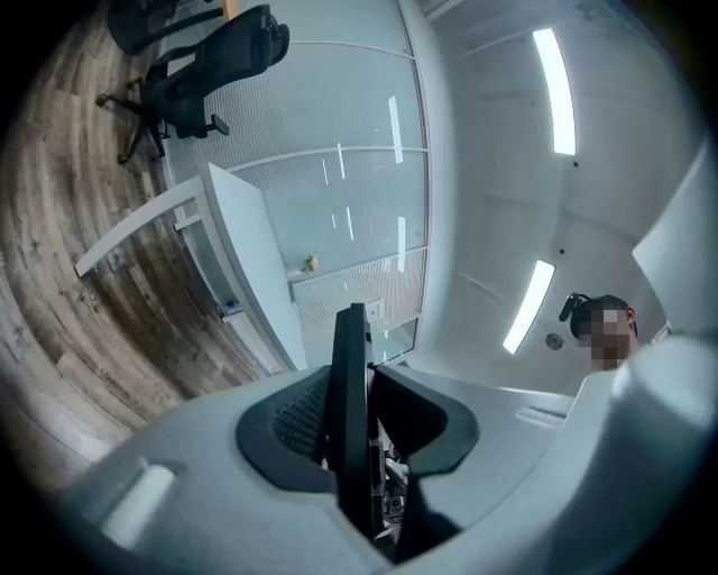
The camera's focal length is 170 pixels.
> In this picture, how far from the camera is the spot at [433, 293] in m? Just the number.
2.49
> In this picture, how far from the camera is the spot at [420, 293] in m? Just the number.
2.39
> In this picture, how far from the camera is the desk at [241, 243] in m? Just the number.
0.49
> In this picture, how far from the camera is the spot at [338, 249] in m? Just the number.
1.61
